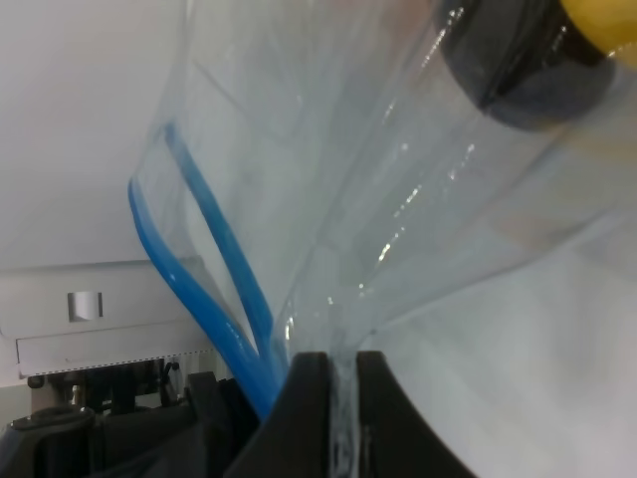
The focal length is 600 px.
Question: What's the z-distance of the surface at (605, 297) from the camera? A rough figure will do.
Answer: About 19 cm.

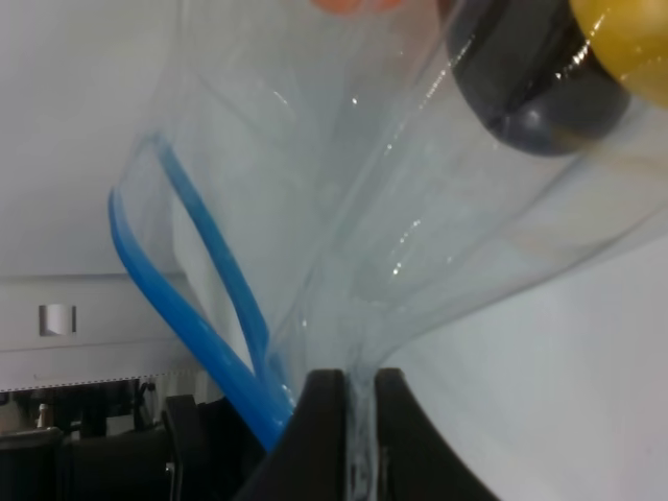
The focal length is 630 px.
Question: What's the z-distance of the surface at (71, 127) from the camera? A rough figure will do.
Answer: About 81 cm.

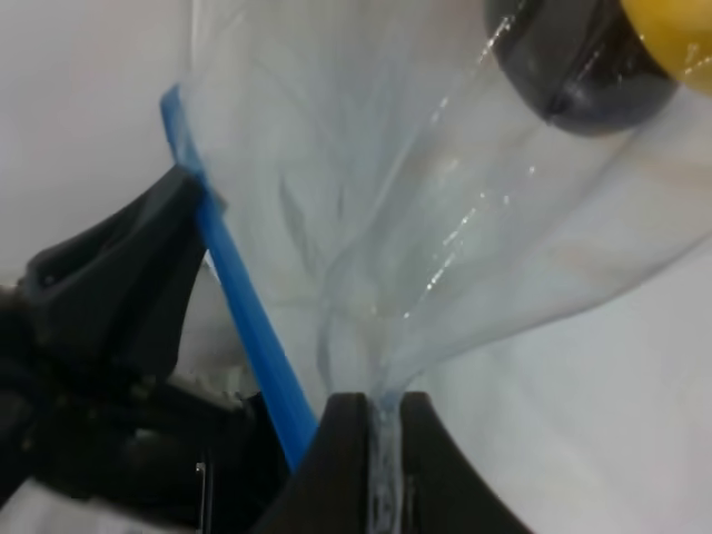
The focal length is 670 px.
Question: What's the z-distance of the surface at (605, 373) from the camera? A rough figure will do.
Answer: About 21 cm.

